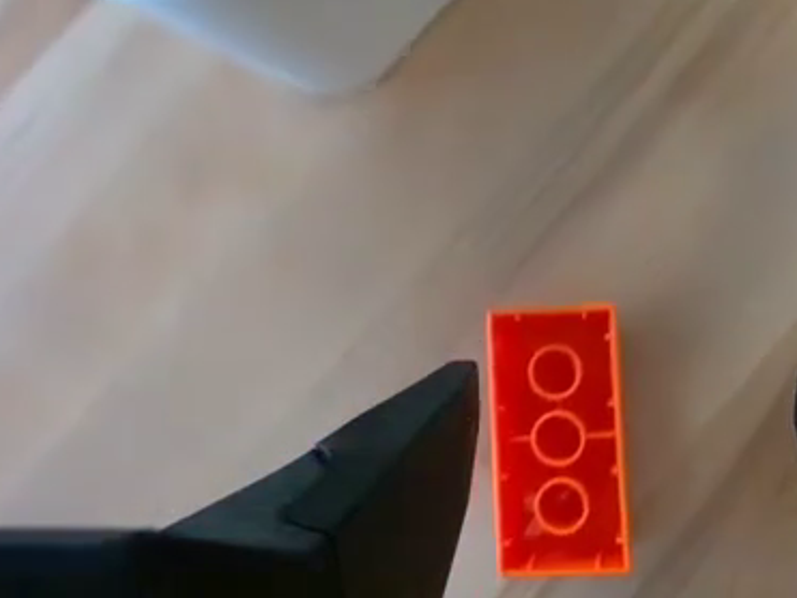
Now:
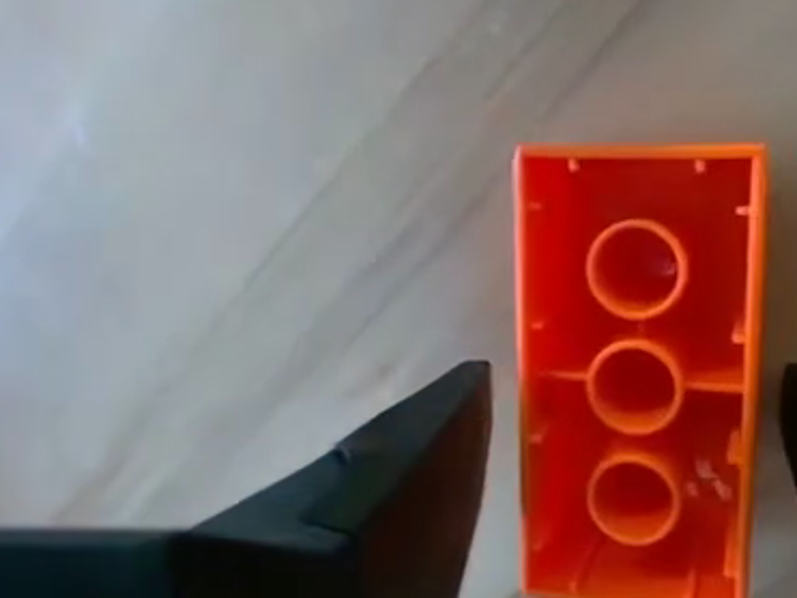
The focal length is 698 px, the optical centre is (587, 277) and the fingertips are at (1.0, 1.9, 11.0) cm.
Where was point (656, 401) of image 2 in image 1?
[570, 447]
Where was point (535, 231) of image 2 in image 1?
[499, 354]
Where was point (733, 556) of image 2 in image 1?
[620, 530]
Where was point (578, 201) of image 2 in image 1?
[521, 336]
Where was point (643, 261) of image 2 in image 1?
[558, 367]
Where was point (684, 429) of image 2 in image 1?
[586, 461]
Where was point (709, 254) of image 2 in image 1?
[592, 361]
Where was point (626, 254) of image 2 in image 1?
[549, 364]
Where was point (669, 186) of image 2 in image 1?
[568, 326]
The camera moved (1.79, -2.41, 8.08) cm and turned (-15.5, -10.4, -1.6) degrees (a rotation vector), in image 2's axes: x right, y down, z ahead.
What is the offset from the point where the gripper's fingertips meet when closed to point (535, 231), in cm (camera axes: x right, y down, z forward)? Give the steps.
Match in image 1: (499, 354)
Lens distortion: small
Corrected for the turn = (499, 354) rotated by (15.5, 10.4, 1.6) degrees = (627, 163)
Shift in x = 627 − 535 = 92 px
Pixels from centre = 627 − 587 = 40 px
Depth = (focal length × move right − pixels from centre × move ahead) / shift = (698 × 1.79 − 40 × 8.08) / 92 = (1249.42 − 323.2) / 92 = 926.22 / 92 = 10.1 cm
Right of the camera = (x − centre x) × depth / focal length = (535 − 587) × 10.1 / 698 = -0.8 cm
Down from the camera = (y − centre y) × depth / focal length = (231 − 277) × 10.1 / 698 = -0.7 cm
Offset = (right, down, depth) − fingertips = (-0.8, -0.7, 10.1) − (1.0, 1.9, 11.0) = (-1.8, -2.6, -0.9) cm
Would closing now pinch that exact spot? no
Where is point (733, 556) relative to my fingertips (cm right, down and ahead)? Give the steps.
Match in image 1: (620, 530)
Lens distortion: small
Corrected for the turn = (620, 530) rotated by (15.5, 10.4, 1.6) degrees = (740, 337)
Shift in y = 337 − 556 = -219 px
Pixels from centre = 337 − 277 = 60 px
Depth = (focal length × move down − pixels from centre × move ahead) / shift = (698 × (-2.41) − 60 × 8.08) / (-219) = (-1682.18 − 484.8) / (-219) = -2166.98 / (-219) = 9.9 cm
Right of the camera = (x − centre x) × depth / focal length = (733 − 587) × 9.9 / 698 = 2.1 cm
Down from the camera = (y − centre y) × depth / focal length = (556 − 277) × 9.9 / 698 = 4.0 cm
Offset = (right, down, depth) − fingertips = (2.1, 4.0, 9.9) − (1.0, 1.9, 11.0) = (1.1, 2.1, -1.1) cm
Would closing now pinch that exact spot? maybe
